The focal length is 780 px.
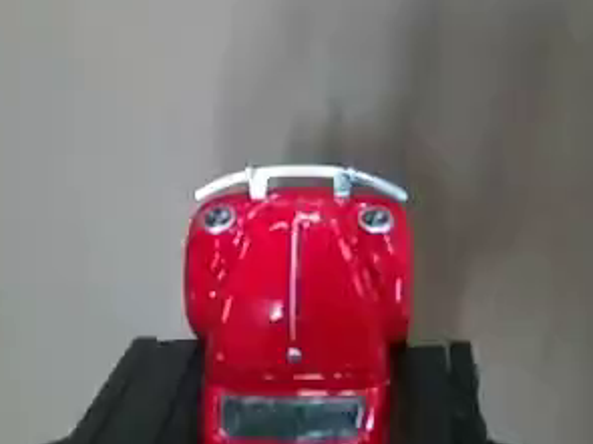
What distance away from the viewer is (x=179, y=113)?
0.22 meters

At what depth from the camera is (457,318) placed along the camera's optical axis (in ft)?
0.71

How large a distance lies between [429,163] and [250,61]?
0.06 m

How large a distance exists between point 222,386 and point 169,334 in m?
0.10

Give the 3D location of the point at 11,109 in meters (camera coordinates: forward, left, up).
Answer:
(0.226, 0.082, 0.033)

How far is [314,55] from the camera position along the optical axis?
0.21m

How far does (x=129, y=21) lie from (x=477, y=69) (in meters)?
0.10

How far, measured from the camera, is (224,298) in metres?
0.13

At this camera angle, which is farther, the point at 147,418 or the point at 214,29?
the point at 214,29

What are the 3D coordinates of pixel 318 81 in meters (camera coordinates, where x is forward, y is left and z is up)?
(0.210, -0.006, 0.038)

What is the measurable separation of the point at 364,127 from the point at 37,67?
0.312 feet

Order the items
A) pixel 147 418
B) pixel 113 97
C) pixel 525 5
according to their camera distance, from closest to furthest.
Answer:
pixel 147 418 < pixel 525 5 < pixel 113 97

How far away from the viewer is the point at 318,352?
12.7 centimetres

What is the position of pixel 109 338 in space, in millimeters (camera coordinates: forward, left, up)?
(234, 54, -33)

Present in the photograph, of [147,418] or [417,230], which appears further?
[417,230]

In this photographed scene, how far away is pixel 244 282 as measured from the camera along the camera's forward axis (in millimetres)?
130

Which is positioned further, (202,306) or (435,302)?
(435,302)

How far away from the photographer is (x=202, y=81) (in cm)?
21.5

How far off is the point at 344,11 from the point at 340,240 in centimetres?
9.6

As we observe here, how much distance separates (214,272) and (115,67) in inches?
4.19

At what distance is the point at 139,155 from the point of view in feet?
0.73

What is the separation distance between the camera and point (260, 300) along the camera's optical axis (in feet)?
0.42

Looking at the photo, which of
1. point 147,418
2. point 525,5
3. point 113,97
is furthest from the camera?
point 113,97
